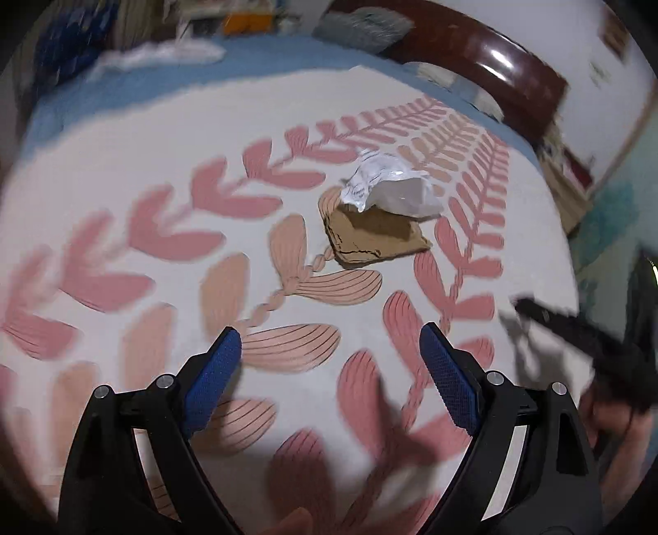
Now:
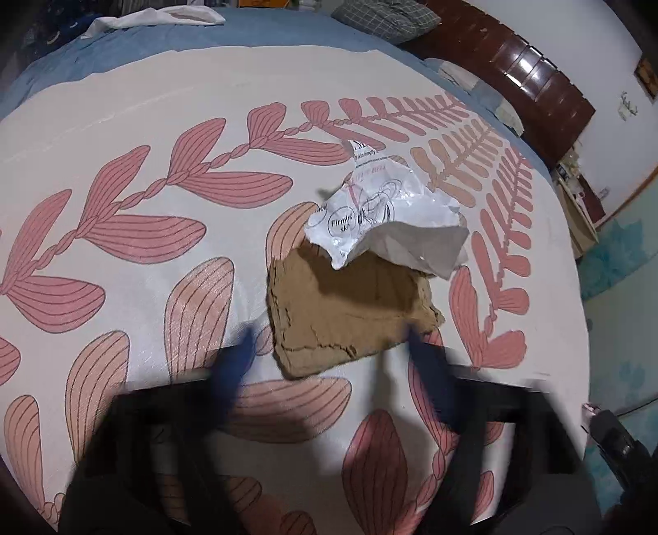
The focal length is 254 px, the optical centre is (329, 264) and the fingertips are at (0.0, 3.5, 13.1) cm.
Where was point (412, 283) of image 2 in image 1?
[407, 224]
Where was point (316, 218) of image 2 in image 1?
[345, 191]
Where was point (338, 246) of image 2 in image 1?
[360, 204]
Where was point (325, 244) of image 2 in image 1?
[352, 202]
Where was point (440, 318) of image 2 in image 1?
[429, 244]
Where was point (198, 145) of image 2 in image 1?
[259, 156]
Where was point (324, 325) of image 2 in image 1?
[360, 242]
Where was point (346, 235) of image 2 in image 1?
[364, 198]
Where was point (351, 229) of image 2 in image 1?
[366, 195]
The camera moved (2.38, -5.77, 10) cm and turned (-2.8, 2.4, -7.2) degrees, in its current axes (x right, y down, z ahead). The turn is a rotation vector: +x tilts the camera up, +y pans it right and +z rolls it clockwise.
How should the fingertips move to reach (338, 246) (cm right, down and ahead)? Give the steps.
Same point in image 1: (360, 204)
Lens distortion: small
With the camera's turn undone = (360, 204) rotated by (2.8, -2.4, 7.2) degrees = (358, 195)
Disparity in y = 195 − 246 = -51 px
Pixels from centre = 195 − 264 = -69 px
Depth = (focal length × move down − pixels from centre × move ahead) / disparity = (254 × (-5.77) − (-69) × 10) / (-51) = (-1465.58 − (-690)) / (-51) = -775.58 / (-51) = 15.2 cm
Right of the camera = (x − centre x) × depth / focal length = (338 − 329) × 15.2 / 254 = 0.5 cm
Down from the camera = (y − centre y) × depth / focal length = (246 − 264) × 15.2 / 254 = -1.1 cm
Offset = (right, down, depth) − fingertips = (0.5, -1.1, 15.2) − (0.0, 3.5, 13.1) = (0.5, -4.6, 2.1) cm
Is that point where the fingertips would close? no
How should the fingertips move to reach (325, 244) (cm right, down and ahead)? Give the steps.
Same point in image 1: (352, 202)
Lens distortion: small
With the camera's turn undone = (352, 202) rotated by (2.8, -2.4, 7.2) degrees = (350, 192)
Disparity in y = 192 − 244 = -52 px
Pixels from centre = 192 − 264 = -72 px
Depth = (focal length × move down − pixels from centre × move ahead) / disparity = (254 × (-5.77) − (-72) × 10) / (-52) = (-1465.58 − (-720)) / (-52) = -745.58 / (-52) = 14.3 cm
Right of the camera = (x − centre x) × depth / focal length = (325 − 329) × 14.3 / 254 = -0.2 cm
Down from the camera = (y − centre y) × depth / focal length = (244 − 264) × 14.3 / 254 = -1.1 cm
Offset = (right, down, depth) − fingertips = (-0.2, -1.1, 14.3) − (0.0, 3.5, 13.1) = (-0.2, -4.6, 1.2) cm
Is that point where the fingertips would close? no
